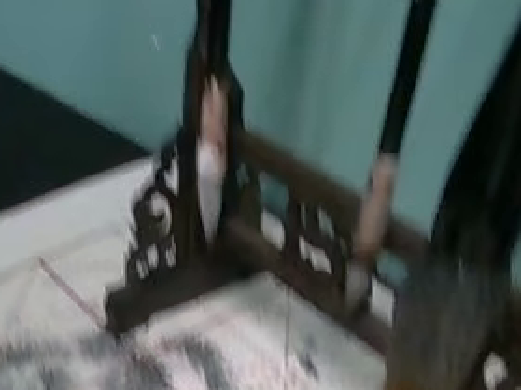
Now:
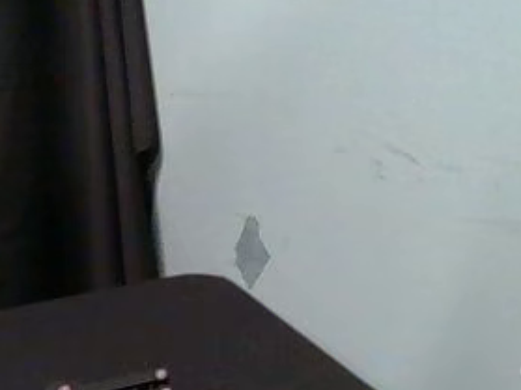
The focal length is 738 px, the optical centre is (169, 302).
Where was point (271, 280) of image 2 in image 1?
out of view
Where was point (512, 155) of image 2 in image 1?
out of view
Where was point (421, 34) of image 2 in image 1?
out of view
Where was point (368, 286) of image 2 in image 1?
out of view
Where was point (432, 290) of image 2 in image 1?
out of view
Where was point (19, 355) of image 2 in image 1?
out of view
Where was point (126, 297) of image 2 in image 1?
out of view
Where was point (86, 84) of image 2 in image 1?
out of view
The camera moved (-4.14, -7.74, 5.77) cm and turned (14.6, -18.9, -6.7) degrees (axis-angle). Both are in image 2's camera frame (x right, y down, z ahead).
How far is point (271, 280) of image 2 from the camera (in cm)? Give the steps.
Same point in image 1: out of view, so can't triangulate
Estimated depth ~ 69.0 cm
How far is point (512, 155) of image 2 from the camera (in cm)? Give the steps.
Same point in image 1: out of view, so can't triangulate
Estimated depth ~ 40.2 cm
